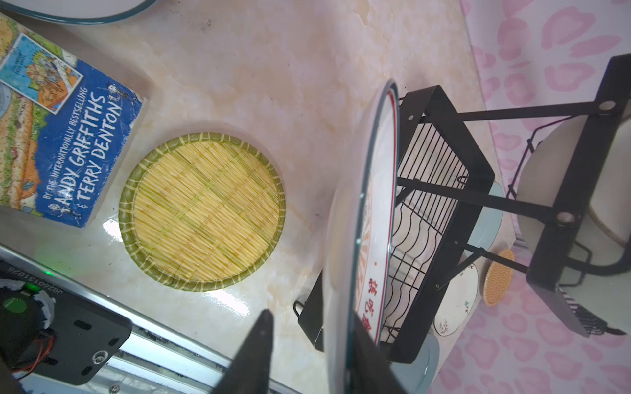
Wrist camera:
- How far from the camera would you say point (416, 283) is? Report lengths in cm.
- approx. 52.1 cm
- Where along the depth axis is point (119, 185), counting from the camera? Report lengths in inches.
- approx. 9.2 in
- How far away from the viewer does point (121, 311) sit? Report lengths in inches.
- approx. 9.9 in
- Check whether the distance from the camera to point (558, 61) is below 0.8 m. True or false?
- true
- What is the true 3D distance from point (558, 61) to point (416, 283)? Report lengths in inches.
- approx. 19.5 in
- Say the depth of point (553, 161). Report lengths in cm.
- approx. 20.4 cm
